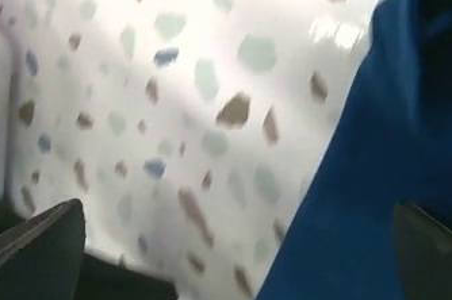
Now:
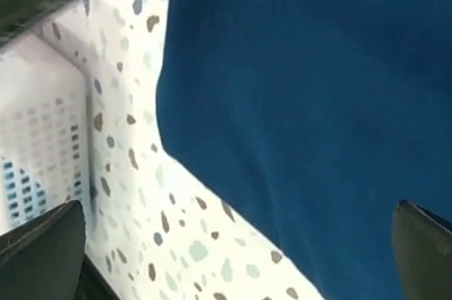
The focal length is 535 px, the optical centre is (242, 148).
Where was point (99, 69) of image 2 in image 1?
[37, 39]
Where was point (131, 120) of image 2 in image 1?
[86, 122]
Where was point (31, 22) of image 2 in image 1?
moved
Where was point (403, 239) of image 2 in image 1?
on the gripper
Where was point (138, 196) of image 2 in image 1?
hidden
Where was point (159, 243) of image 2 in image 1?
hidden
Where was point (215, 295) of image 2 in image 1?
out of view
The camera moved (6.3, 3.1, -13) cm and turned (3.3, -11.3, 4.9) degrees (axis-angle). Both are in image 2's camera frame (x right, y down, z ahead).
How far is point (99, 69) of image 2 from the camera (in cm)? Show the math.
Match in image 1: (37, 39)
Lens distortion: small
Without the rotation = (37, 39) rotated by (-3.3, 11.3, -4.9) degrees = (145, 88)
Disparity in x = 145 − 99 = 46 px
Pixels from centre = 145 − 242 = -97 px
Depth = (focal length × move right − pixels from centre × move ahead) / disparity = (535 × 6.3 − (-97) × (-13)) / 46 = (3370.5 − 1261) / 46 = 2109.5 / 46 = 45.9 cm
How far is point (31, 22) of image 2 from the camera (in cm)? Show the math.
Match in image 1: it moved, so can't triangulate
Depth by eye ≈ 13.5 cm
